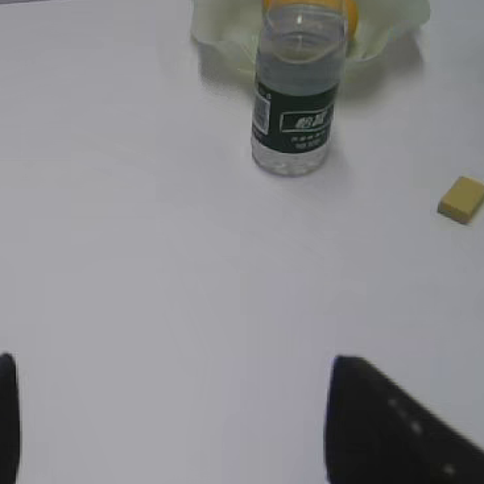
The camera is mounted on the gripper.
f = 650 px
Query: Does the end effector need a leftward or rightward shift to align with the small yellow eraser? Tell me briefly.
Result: right
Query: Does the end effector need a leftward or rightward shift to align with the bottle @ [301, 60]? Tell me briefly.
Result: right
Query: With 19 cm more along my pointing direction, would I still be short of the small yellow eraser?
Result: yes
